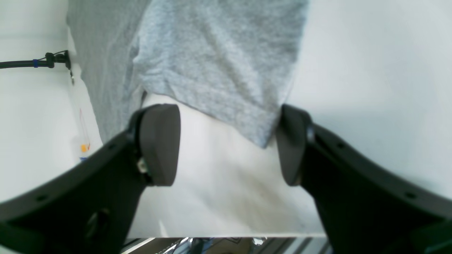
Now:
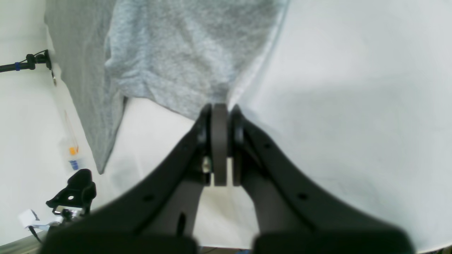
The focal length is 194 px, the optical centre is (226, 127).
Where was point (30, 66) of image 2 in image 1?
[49, 65]
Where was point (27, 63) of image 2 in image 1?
[46, 61]
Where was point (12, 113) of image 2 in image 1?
[28, 109]
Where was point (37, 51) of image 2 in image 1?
[56, 50]
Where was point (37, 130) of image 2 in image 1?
[51, 126]
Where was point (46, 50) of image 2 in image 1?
[66, 51]
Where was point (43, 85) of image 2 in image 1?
[60, 84]
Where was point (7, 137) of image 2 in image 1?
[22, 131]
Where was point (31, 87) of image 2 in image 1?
[48, 85]
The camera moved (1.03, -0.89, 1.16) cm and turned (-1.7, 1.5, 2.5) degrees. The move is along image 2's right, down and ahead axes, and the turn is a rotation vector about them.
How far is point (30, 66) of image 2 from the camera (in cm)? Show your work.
In image 1: (49, 65)
Lens distortion: small
Corrected for the turn = (49, 65) rotated by (1.7, -1.5, -2.5) degrees = (35, 65)
Parallax in x = 35 - 30 = 5 px, too small to triangulate
Estimated depth ≈ 76.1 cm
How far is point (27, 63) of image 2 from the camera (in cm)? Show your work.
In image 1: (46, 61)
Lens distortion: small
Corrected for the turn = (46, 61) rotated by (1.7, -1.5, -2.5) degrees = (31, 61)
Parallax in x = 31 - 27 = 4 px, too small to triangulate
Estimated depth ≈ 75.5 cm
